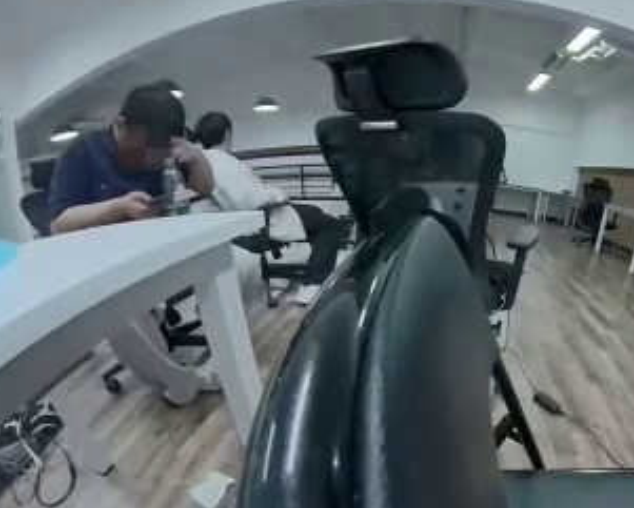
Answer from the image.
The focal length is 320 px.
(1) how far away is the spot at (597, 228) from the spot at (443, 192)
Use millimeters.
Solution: 4909 mm
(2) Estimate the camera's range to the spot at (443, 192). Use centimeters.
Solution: 78.0 cm
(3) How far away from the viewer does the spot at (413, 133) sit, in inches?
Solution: 28.7 in
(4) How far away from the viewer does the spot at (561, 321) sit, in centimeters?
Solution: 163.2 cm
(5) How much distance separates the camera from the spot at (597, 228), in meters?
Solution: 3.802 m
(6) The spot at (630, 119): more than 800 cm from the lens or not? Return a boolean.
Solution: false
